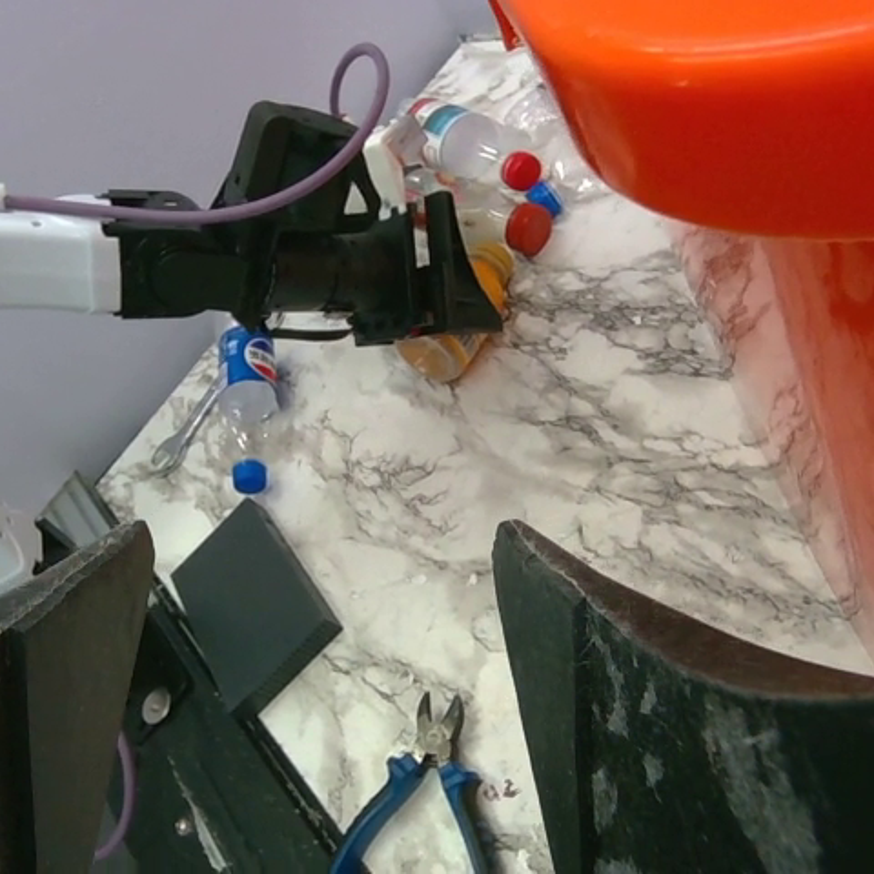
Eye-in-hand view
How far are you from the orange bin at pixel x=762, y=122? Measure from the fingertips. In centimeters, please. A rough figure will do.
approx. 11 cm

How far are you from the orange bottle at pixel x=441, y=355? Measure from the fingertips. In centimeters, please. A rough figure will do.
approx. 43 cm

